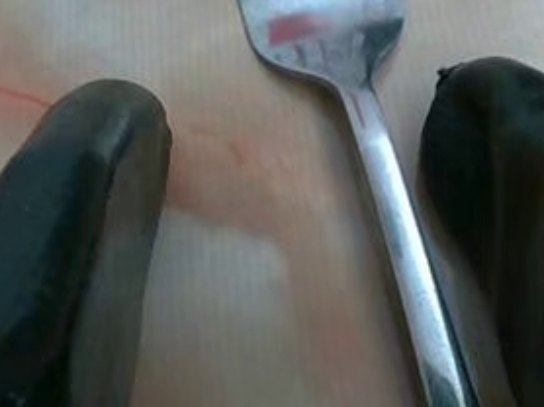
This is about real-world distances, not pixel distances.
Between the spot at pixel (206, 343) and the spot at pixel (38, 202), how far is it? Roughly is fine. Answer in a sentence.
The distance separating the spot at pixel (38, 202) and the spot at pixel (206, 343) is roughly 4cm.
For the spot at pixel (179, 192) and the spot at pixel (38, 202), how much farther from the camera is the first? Roughly is fine. Answer in a sentence.
The offset in depth of the spot at pixel (179, 192) relative to the spot at pixel (38, 202) is 4cm.
The spot at pixel (206, 343) — depth? Roughly is fine. Answer in a sentence.
Relative to the camera, the spot at pixel (206, 343) sits at a depth of 10cm.
Along the viewing direction, how far away is the spot at pixel (398, 335)? Roughly is fine. Answer in a sentence.
From the lens, the spot at pixel (398, 335) is about 9cm away.
Would you say the spot at pixel (94, 153) lies more than 10cm from where the camera is? Write 1 for yes and 0 for no.
0
